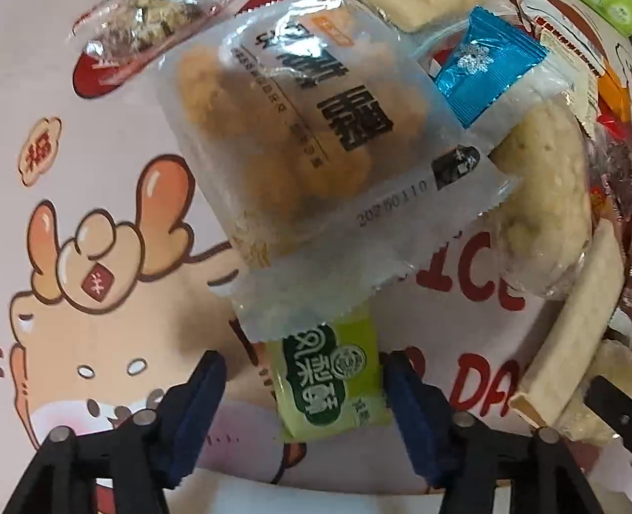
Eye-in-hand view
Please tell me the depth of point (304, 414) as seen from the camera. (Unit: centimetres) 10.6
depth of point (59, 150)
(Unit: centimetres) 11.2
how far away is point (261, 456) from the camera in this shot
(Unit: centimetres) 11.8
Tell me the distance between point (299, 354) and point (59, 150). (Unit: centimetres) 15.4
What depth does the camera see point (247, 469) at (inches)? 4.6
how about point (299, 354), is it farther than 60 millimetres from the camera yes
